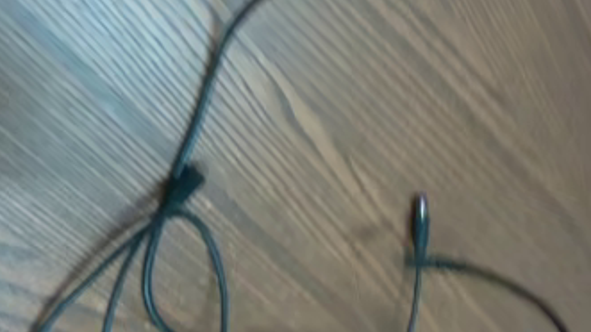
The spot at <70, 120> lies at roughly 11 in from the camera.
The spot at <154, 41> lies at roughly 12 in from the camera.
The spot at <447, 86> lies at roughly 16 in from the camera.
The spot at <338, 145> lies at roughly 15 in from the camera.
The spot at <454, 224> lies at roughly 18 in from the camera.
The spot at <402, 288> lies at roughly 17 in from the camera.
